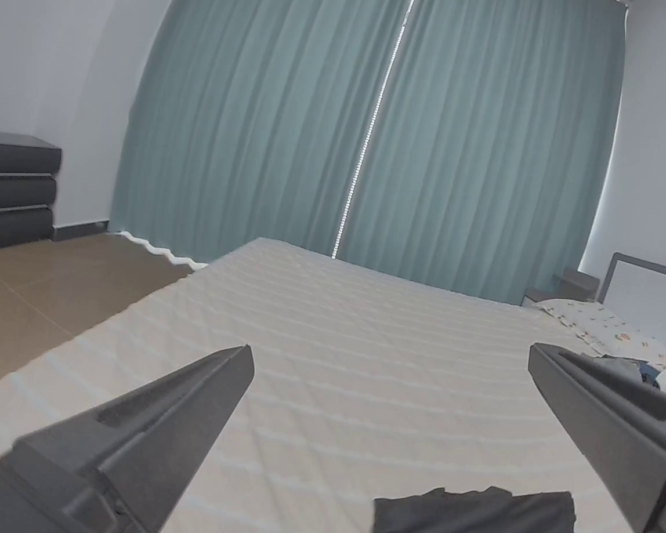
distance camera the spot at pixel (311, 48)
Reply in plain English.
It's 1.54 m away.
Report the point-to-point distance between the spot at pixel (600, 292) and the spot at pixel (640, 199). Reply in plain English.
Approximately 0.64 m.
Estimate how far from the lens the spot at pixel (596, 148) is. Reply in plain English.
Looks like 1.48 m.
Work out how far the spot at pixel (600, 292) is from the camera's viewpoint. Reply in plain English.
The camera is 1.44 m from the spot at pixel (600, 292).
Estimate how far the spot at pixel (116, 221) lies from the spot at pixel (339, 413) in the physical scene. Reply in plain English.
About 2.21 m.
Checking: how far is the spot at pixel (339, 413) from my camera right now? Reply in plain English.
About 0.54 m from the camera.
Which of the spot at pixel (116, 221) or the spot at pixel (640, 199) is the shorter distance from the camera? Reply in plain English.
The spot at pixel (640, 199), it seems.
